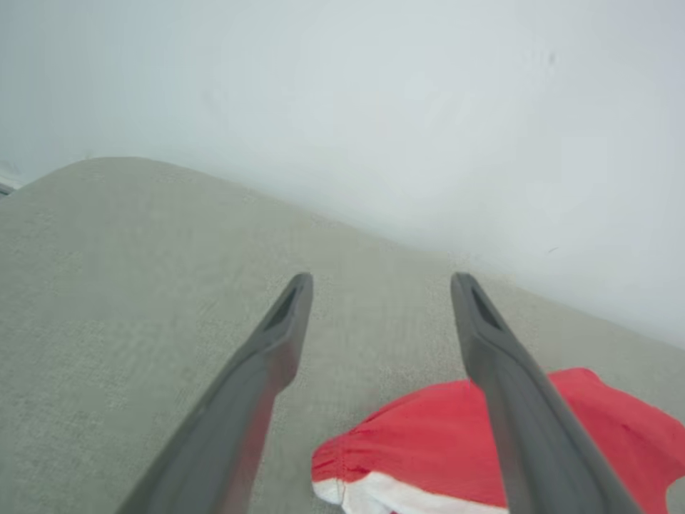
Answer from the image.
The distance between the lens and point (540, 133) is 42.6 cm.
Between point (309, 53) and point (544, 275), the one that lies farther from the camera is point (544, 275).
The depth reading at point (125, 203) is 33.6 cm.
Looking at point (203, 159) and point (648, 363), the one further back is point (203, 159).
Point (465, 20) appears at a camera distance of 36.8 cm.
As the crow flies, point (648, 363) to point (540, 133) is 32.7 cm.
